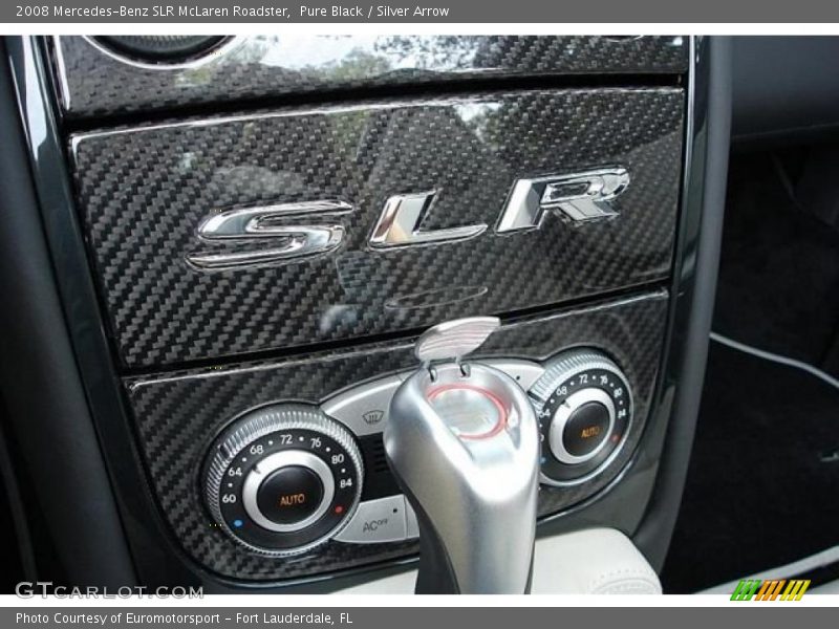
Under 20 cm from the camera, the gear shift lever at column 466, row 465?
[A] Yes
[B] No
[B] No
